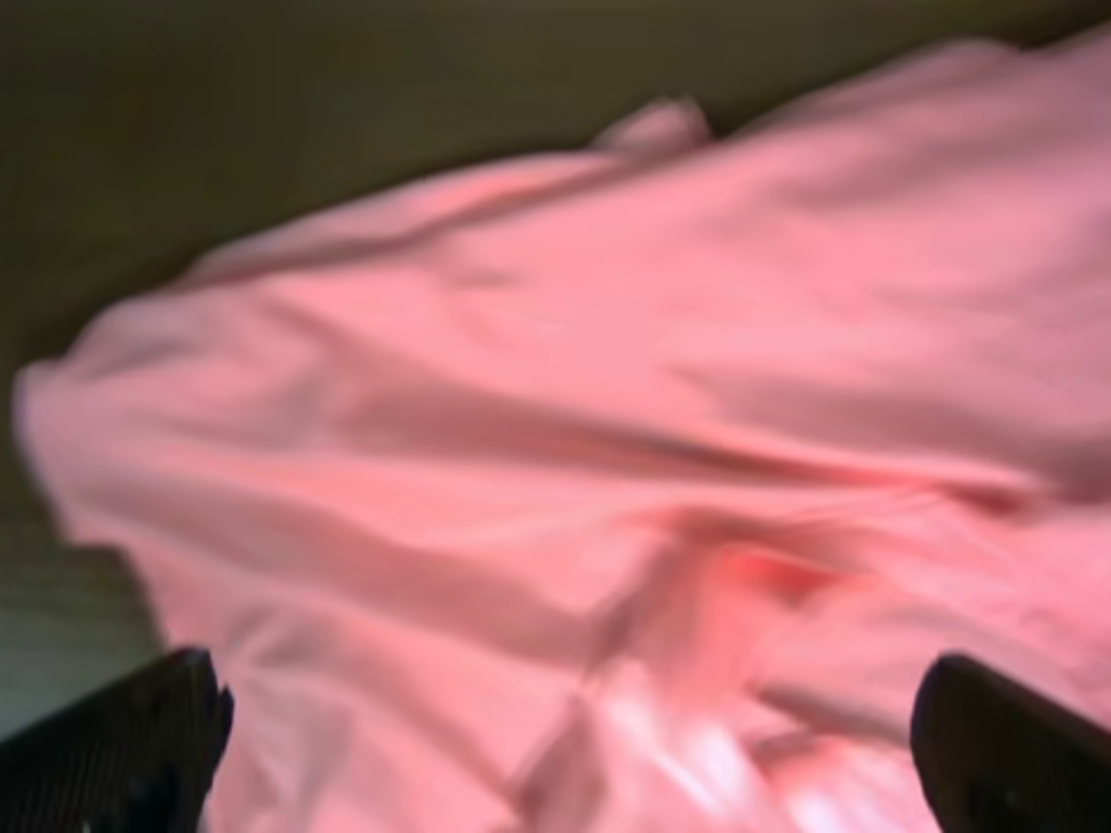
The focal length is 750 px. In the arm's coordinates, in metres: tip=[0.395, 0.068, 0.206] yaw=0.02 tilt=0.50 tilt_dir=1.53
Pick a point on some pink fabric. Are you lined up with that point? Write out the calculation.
Pink fabric: pixel (663, 426)
Spot straight below the gripper: (552, 533)
Error right in the picture ≈ 0.047 m
Error up in the picture ≈ 0.045 m
Picture right, in the arm's axes = (cos(yaw), sin(yaw)) = (cos(0.02), sin(0.02)) = (1.000, 0.020)
Picture up, in the arm's axes = (-sin(yaw), cos(yaw)) = (-0.020, 1.000)
Move = error right · picture right + error up · picture up = 0.047 · (1.000, 0.020) + 0.045 · (-0.020, 1.000) = (0.046, 0.046) m
New position = tip + move = (0.395, 0.068) + (0.046, 0.046) = (0.441, 0.114) m
Length of the move = √(0.046² + 0.046²) = 0.065 m
Lined up (within 0.02 m)? 0.065 ≥ 0.02, so no
